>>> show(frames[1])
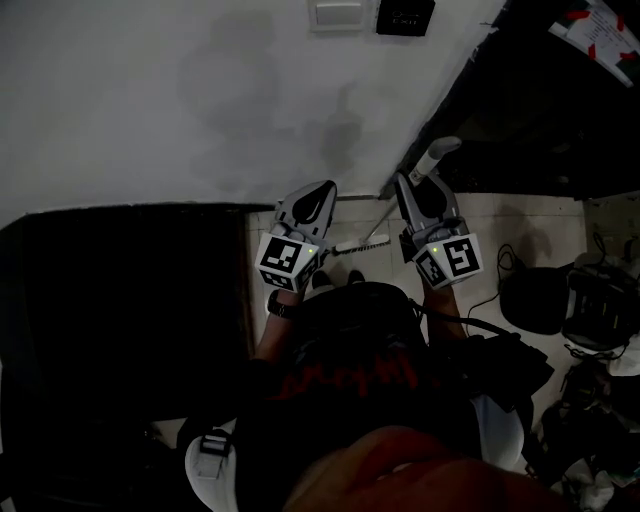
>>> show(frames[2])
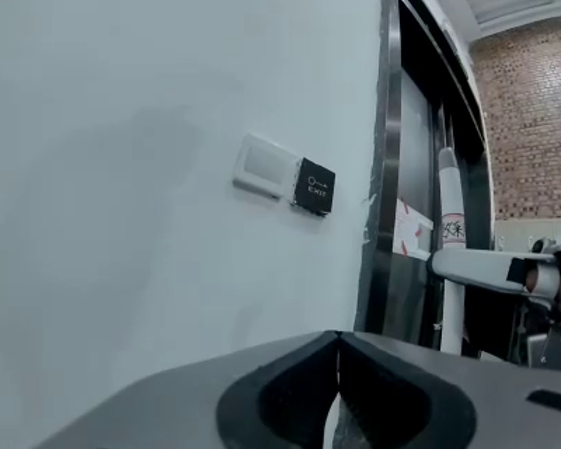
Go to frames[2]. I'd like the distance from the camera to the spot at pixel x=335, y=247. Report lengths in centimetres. 41.8 centimeters
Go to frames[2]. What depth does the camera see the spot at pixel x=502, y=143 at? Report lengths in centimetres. 148.3 centimeters
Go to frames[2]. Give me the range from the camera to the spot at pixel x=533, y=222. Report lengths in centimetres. 105.5 centimeters
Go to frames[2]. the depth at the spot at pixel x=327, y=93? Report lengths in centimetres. 42.5 centimeters
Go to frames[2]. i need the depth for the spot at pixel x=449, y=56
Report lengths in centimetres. 104.4 centimeters
